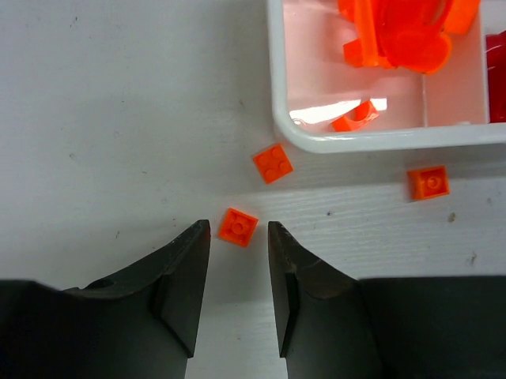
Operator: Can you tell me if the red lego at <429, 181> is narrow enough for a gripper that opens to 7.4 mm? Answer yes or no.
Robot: no
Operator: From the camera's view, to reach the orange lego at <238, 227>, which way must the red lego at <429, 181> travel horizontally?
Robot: left
